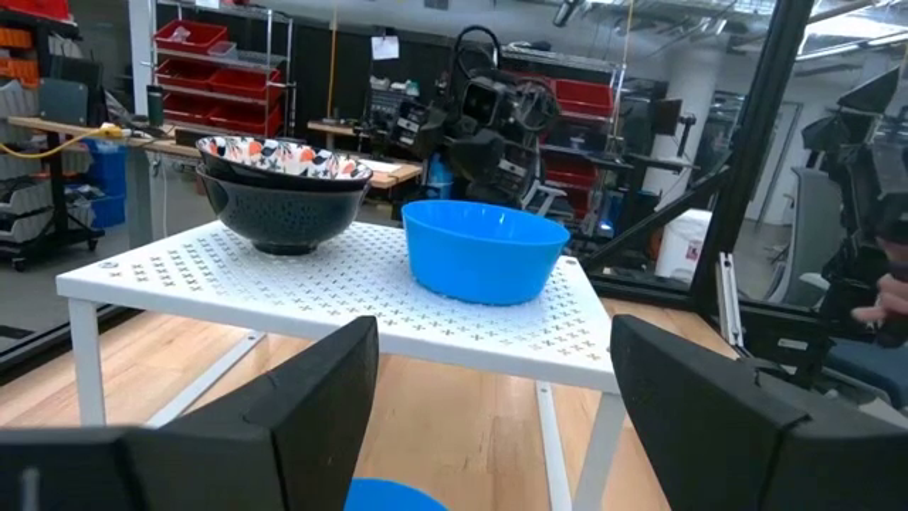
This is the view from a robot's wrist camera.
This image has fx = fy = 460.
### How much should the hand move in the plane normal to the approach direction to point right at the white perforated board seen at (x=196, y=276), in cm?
Left 16.6 cm; down 4.6 cm

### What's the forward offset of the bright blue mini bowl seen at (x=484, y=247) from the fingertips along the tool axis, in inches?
6.4 in

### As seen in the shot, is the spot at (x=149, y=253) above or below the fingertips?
Above

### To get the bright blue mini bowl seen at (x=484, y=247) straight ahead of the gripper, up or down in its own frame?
Down

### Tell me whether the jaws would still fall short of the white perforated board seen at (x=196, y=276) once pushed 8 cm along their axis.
Yep

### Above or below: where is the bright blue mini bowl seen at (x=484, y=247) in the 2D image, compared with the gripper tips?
Above

